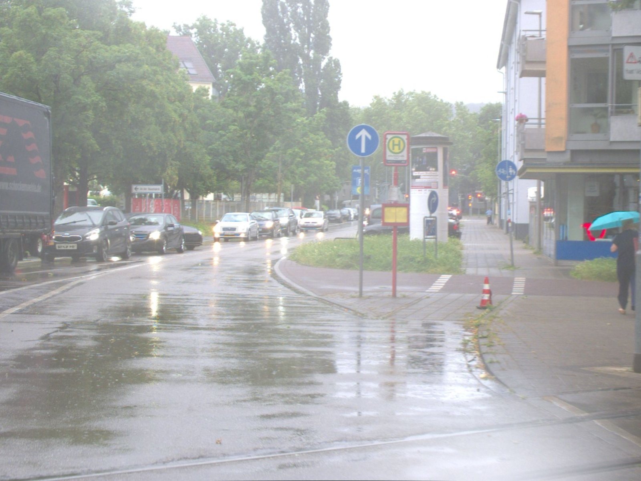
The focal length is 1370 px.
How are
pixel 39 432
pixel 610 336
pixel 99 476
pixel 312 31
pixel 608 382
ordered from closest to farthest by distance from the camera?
pixel 99 476
pixel 39 432
pixel 608 382
pixel 610 336
pixel 312 31

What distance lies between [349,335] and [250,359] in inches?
72.3

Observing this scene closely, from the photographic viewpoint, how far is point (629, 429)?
10.2 metres

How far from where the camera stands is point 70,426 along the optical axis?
9979 millimetres

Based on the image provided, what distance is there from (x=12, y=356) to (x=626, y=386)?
246 inches

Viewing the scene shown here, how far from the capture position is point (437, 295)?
26.4 meters

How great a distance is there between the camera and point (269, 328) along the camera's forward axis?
2494 cm

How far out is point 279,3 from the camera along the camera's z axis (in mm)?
24714

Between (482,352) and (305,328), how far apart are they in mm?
9453

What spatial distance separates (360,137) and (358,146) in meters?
0.28

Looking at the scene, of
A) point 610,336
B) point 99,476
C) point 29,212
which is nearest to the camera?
point 99,476

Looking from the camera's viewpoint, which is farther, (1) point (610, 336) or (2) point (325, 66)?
(2) point (325, 66)

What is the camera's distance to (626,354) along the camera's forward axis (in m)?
15.5

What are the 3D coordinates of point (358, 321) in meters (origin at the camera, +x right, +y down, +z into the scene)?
(0.69, 1.46, 24.95)

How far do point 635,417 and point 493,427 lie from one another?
4.76ft

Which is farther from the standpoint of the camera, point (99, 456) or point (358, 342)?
point (358, 342)

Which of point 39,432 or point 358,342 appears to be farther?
point 358,342

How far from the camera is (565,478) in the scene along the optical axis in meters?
8.34

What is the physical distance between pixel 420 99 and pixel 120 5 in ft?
172

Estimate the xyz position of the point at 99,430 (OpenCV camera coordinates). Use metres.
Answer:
(-1.55, 1.32, 9.64)

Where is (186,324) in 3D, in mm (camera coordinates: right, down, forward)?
(-6465, 4025, 66007)

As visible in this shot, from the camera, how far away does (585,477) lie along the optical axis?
8.25m

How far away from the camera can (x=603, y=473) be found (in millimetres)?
8472
